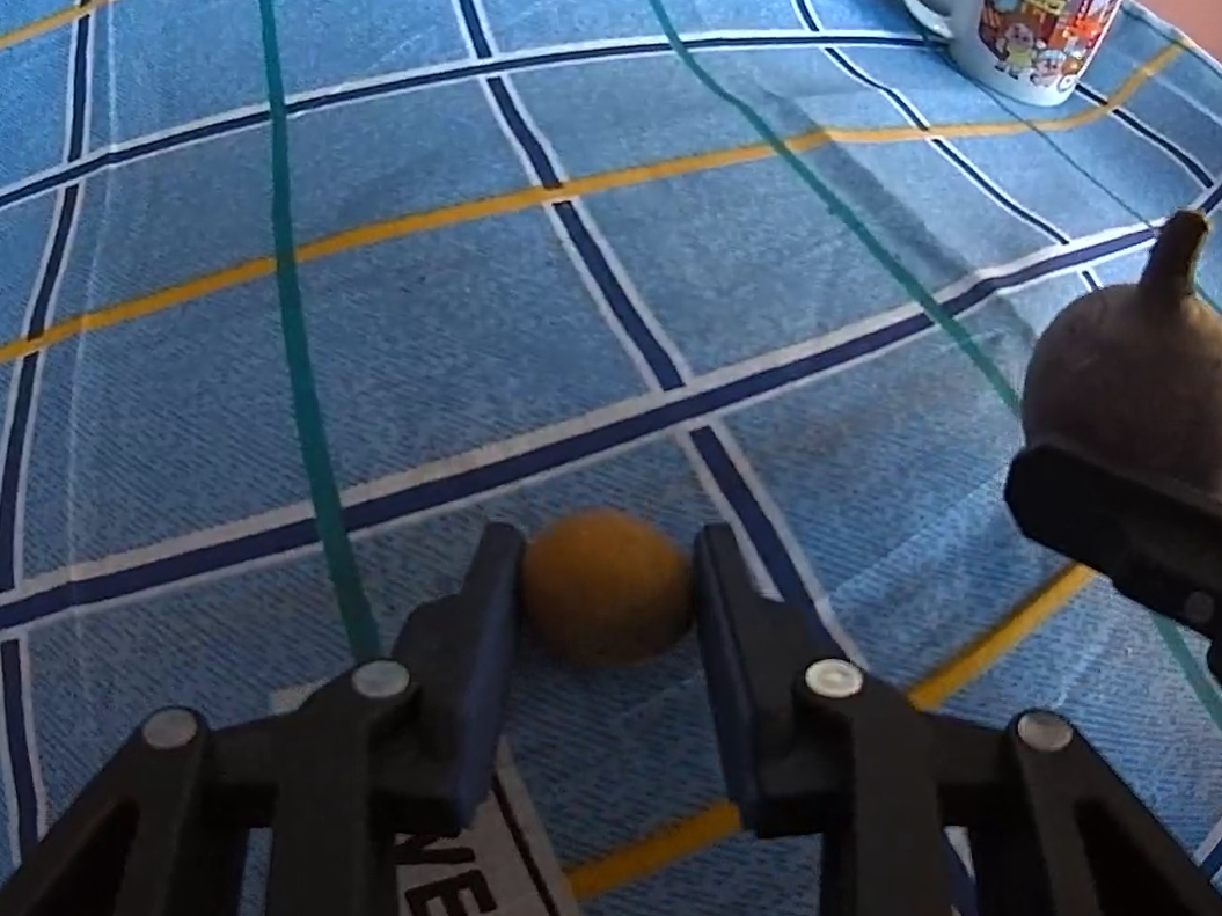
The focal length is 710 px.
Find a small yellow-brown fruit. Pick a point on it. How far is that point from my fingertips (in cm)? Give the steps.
Where the fingertips would meet: pixel (606, 552), depth ≈ 13.1 cm
Small yellow-brown fruit: pixel (608, 584), depth ≈ 10.3 cm
Ahead = object depth - fingertip depth = 10.3 - 13.1 = -2.8 cm
Right of the fingertips ≈ 0.0 cm
Down from the fingertips ≈ -0.2 cm
Total distance = √(ahead² + right² + down²) = √((-2.8)² + 0.0² + (-0.2)²) = 2.8 cm
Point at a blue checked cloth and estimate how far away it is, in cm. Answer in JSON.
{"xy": [397, 225], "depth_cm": 18.2}
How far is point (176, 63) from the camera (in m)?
0.206
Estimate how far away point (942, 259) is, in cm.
18.9
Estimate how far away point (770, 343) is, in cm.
16.6
